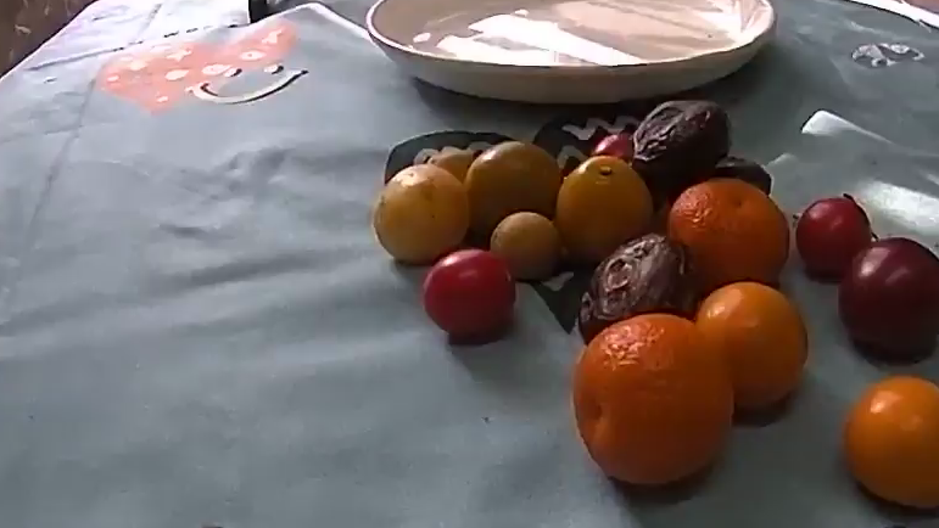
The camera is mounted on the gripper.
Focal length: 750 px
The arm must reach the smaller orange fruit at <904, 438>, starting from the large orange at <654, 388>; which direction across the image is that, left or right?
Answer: right
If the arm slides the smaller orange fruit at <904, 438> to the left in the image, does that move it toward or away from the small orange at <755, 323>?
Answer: toward
